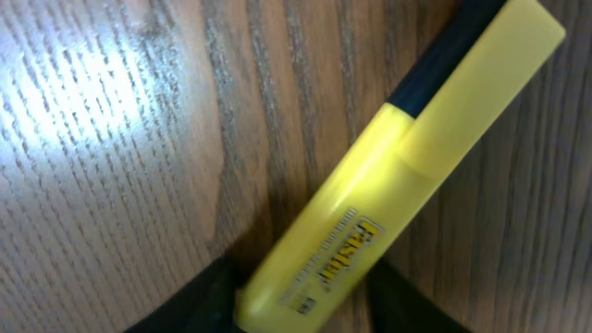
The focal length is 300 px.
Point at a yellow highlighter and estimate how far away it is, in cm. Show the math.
Position in the image: (408, 151)
Endpoints: (358, 139), (428, 198)
Size in the image = sqrt((428 - 358)^2 + (198 - 139)^2) = 92 px
True size ≈ 2.4 cm
Depth = focal length * true size / size in the image = 300 * 2.4 / 92 = 7.8 cm
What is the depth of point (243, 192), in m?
0.09
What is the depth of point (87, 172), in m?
0.09
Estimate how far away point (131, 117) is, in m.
0.08
